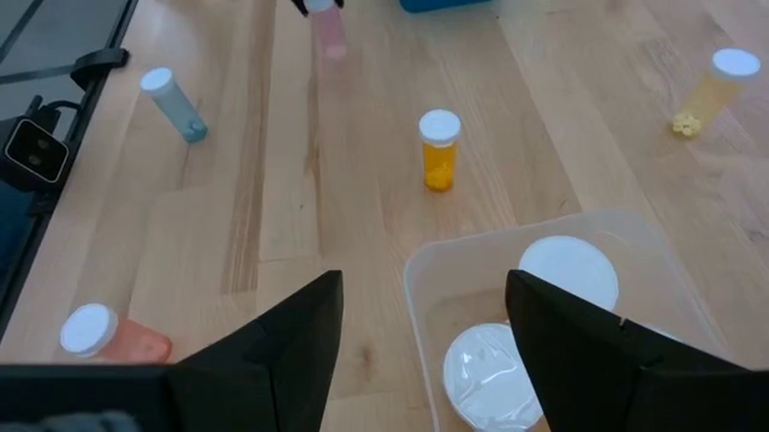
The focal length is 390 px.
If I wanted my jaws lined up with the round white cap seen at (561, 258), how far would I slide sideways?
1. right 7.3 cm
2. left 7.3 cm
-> 1
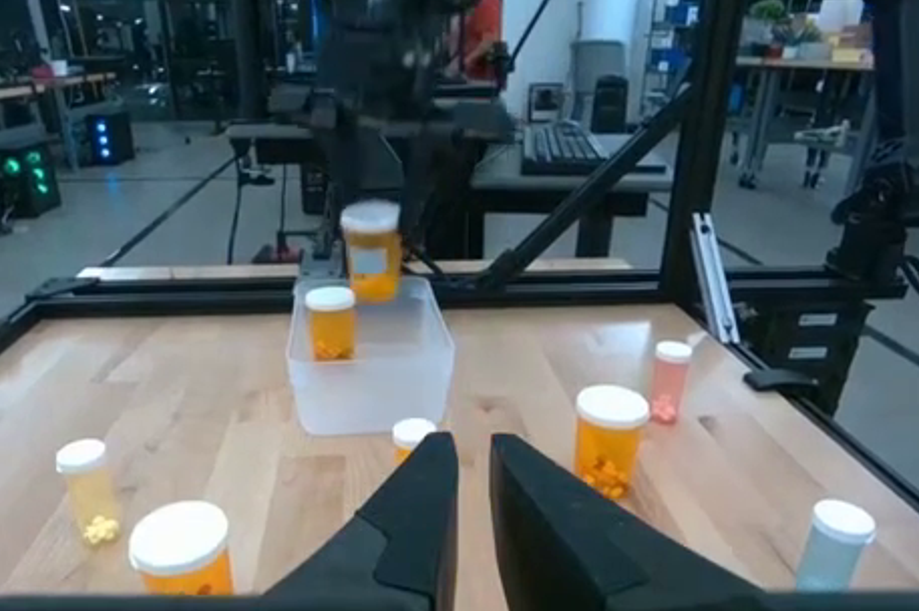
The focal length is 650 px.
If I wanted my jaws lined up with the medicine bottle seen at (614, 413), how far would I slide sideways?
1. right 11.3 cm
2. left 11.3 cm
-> 1
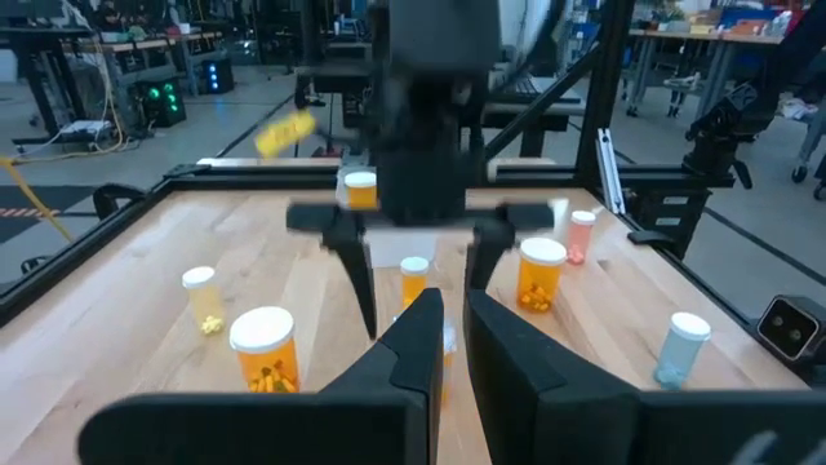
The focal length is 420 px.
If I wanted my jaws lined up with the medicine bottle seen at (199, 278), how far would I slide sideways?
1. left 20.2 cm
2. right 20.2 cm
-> 1
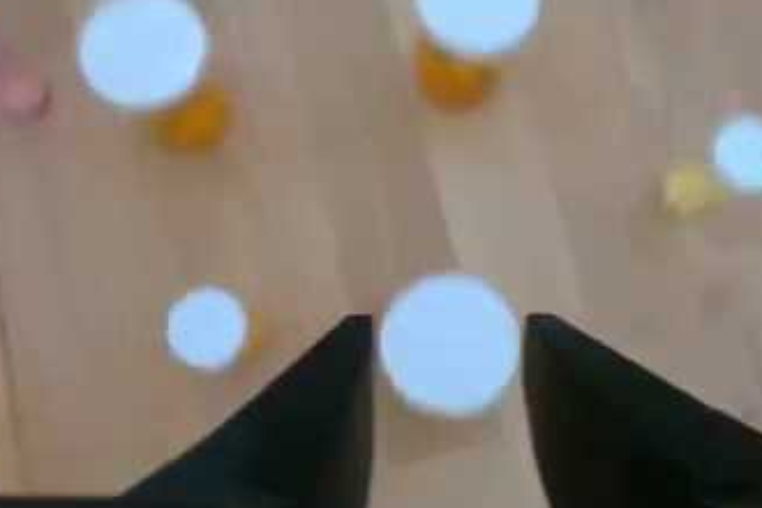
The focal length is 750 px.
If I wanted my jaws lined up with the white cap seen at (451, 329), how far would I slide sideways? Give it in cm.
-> Right 1.3 cm.
